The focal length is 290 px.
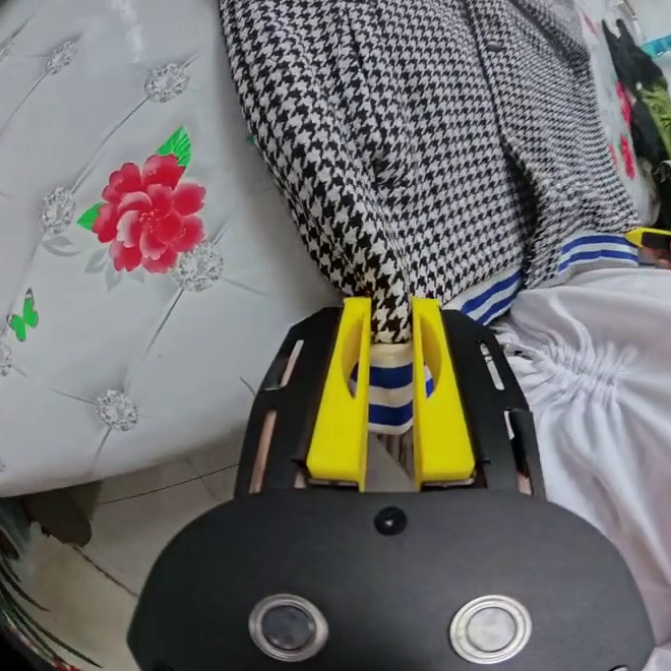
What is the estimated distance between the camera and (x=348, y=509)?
5.2 centimetres

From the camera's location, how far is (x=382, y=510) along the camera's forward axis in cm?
5.1

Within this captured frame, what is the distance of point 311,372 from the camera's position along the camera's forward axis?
9.0cm

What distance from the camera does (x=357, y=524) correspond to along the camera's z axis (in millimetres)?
50

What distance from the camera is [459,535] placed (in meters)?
0.044

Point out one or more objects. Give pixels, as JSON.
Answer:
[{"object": "quilted bed", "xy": [57, 208]}, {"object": "plaid jacket", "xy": [415, 58]}]

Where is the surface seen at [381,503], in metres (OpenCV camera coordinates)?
(0.008, 0.034, 0.052)

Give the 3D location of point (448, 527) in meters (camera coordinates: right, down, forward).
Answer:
(0.019, 0.038, 0.046)

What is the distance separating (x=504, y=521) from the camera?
43mm

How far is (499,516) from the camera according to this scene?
4.4 cm

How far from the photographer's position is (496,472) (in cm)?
5.8
